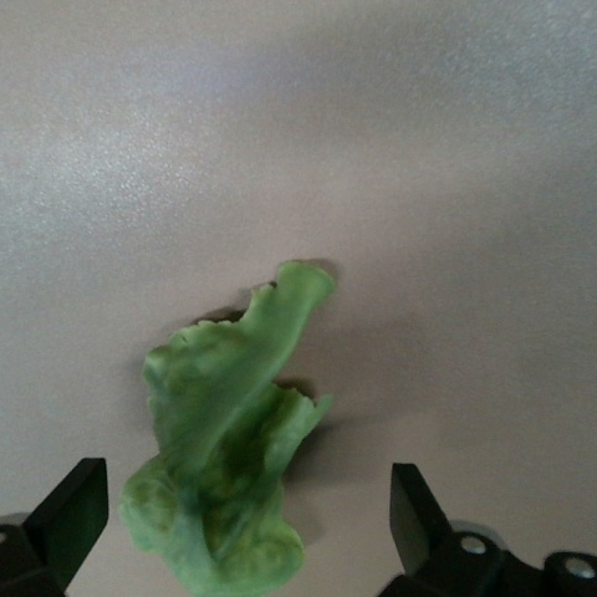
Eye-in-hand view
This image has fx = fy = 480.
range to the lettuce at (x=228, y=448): 15.2 cm
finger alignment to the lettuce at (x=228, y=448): left 0.6 cm, up 1.8 cm
